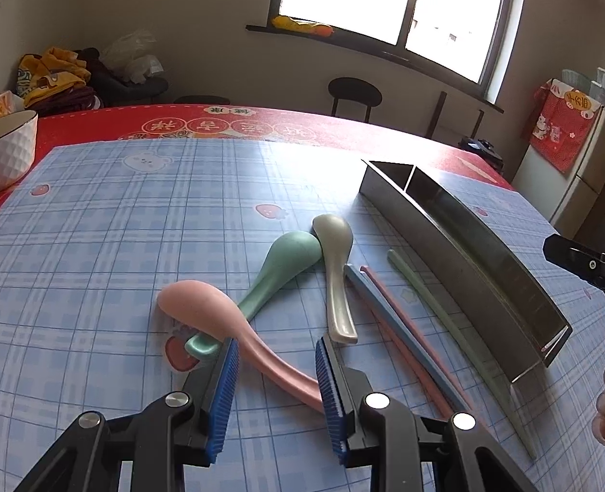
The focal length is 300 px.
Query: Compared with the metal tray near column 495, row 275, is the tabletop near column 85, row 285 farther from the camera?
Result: No.
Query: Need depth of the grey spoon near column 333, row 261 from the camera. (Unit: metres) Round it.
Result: 0.23m.
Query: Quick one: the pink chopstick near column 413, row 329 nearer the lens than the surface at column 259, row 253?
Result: Yes.
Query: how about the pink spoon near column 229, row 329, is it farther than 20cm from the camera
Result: No.
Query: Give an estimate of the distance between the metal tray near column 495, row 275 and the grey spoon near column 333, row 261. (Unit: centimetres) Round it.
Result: 19cm.
